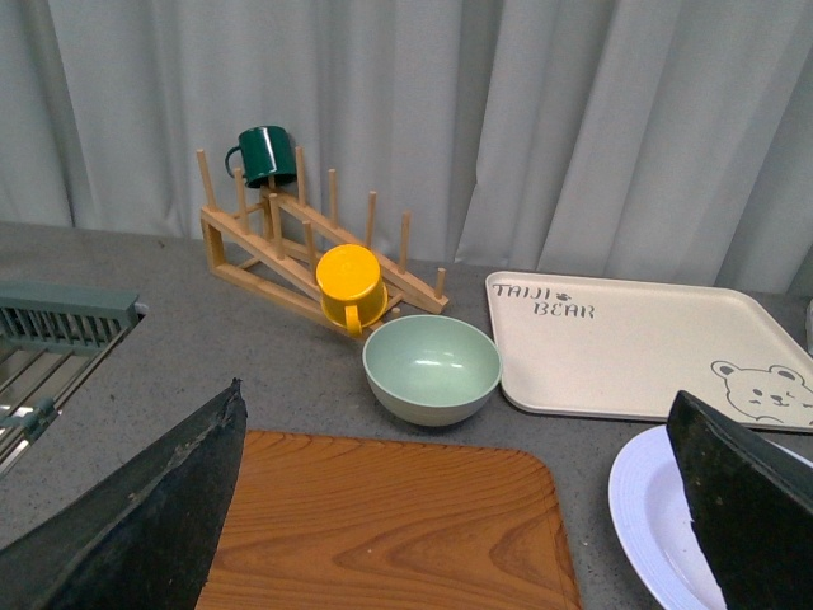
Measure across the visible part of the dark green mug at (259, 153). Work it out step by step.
Physical span ~ 7.8 cm
Opposite edges: (257, 127), (262, 186)
Span in the image = sqrt((262 - 257)**2 + (186 - 127)**2) = 59 px
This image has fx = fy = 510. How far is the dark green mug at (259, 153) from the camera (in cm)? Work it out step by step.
Distance from the camera = focal length * physical span / span in the image = 510 * 7.8 / 59 = 67.4 cm
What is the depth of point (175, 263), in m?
0.740
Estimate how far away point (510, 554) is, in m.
0.377
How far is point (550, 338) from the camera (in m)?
0.629
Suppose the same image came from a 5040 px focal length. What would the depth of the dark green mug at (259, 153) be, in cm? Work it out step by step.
Distance from the camera = focal length * physical span / span in the image = 5040 * 7.8 / 59 = 666.3 cm
